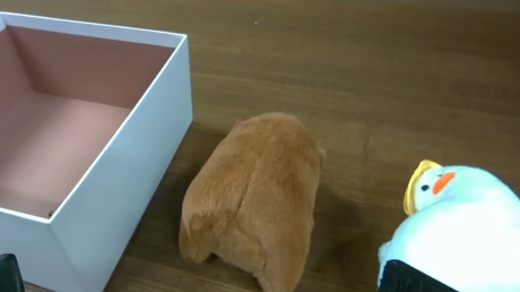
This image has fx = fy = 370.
If this photo were printed on thin paper and held up to a light, would the white penguin-like toy near (485, 246) look to the left or right of the brown plush near (247, 223) when seen from the back? left
If I drag the white penguin-like toy near (485, 246) straight toward the brown plush near (247, 223), which way does it move in the image, right or left? left
